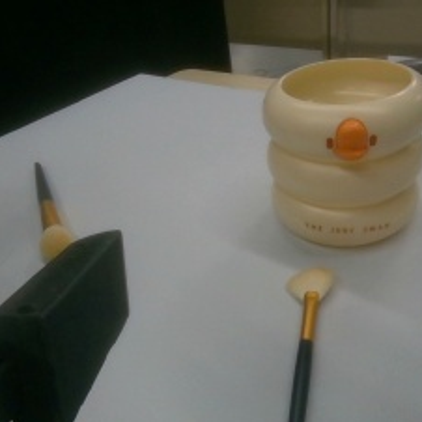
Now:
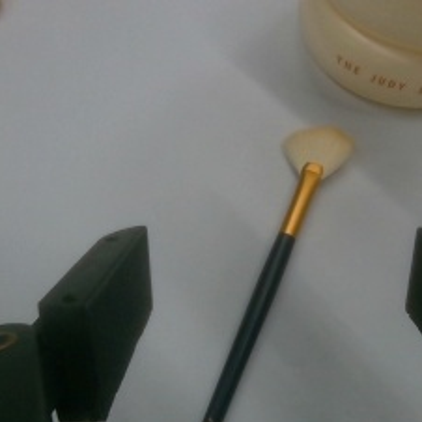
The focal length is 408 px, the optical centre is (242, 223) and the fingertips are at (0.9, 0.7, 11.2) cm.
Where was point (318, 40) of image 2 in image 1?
[290, 218]
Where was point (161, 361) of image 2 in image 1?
out of view
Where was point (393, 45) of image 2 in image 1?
[336, 207]
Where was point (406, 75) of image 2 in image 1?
[351, 223]
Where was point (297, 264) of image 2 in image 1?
[320, 358]
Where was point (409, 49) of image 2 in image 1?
[347, 206]
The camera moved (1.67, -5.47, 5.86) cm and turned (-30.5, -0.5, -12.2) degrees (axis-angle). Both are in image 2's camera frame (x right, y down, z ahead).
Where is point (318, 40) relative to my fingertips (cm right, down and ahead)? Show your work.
Match in image 1: (290, 218)
Lens distortion: small
Corrected for the turn = (290, 218) rotated by (30.5, 0.5, 12.2) degrees = (328, -9)
Parallax in y = -9 − 40 = -49 px
Pixels from centre = -9 − 223 = -232 px
Depth = (focal length × move down − pixels from centre × move ahead) / parallax = (408 × (-5.47) − (-232) × 5.86) / (-49) = (-2231.76 − (-1359.52)) / (-49) = -872.24 / (-49) = 17.8 cm
Right of the camera = (x − centre x) × depth / focal length = (318 − 242) × 17.8 / 408 = 3.3 cm
Down from the camera = (y − centre y) × depth / focal length = (40 − 223) × 17.8 / 408 = -8.0 cm
From the fingertips = (right, down, depth) − fingertips = (3.3, -8.0, 17.8) − (0.9, 0.7, 11.2) = (2.4, -8.7, 6.6) cm
Between the fingers? no
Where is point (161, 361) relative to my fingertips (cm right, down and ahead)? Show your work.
Match in image 1: out of view, so can't triangulate
Depth by eye ≈ 15.2 cm
Right of the camera = (x − centre x) × depth / focal length = (161 − 242) × 15.2 / 408 = -3.0 cm
Down from the camera = (y − centre y) × depth / focal length = (361 − 223) × 15.2 / 408 = 5.1 cm
From the fingertips = (right, down, depth) − fingertips = (-3.0, 5.1, 15.2) − (0.9, 0.7, 11.2) = (-3.9, 4.4, 4.0) cm
Between the fingers? no
